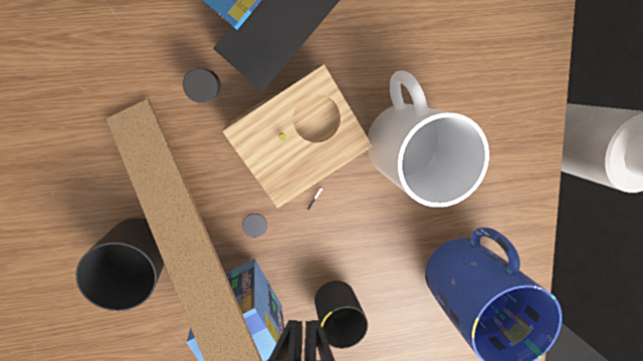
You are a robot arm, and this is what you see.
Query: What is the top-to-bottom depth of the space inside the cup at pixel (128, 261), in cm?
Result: 6.1
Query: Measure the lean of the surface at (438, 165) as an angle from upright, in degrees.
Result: 0
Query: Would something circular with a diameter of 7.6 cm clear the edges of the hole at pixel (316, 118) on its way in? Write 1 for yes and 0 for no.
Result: 0
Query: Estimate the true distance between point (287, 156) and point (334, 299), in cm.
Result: 15.7
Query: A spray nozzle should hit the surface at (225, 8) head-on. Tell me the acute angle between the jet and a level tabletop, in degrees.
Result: 48
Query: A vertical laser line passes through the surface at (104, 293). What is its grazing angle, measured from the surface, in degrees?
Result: 2
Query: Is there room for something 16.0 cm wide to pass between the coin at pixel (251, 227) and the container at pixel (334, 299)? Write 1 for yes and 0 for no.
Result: 0
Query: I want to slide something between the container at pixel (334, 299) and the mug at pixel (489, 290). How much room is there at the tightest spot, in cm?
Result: 8.0
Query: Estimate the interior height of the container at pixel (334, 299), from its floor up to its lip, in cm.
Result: 4.9
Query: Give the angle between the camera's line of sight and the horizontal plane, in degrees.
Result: 73
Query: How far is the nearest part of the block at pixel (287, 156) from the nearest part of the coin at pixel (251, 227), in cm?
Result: 2.6
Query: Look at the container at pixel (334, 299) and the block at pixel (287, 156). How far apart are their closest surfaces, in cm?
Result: 11.6
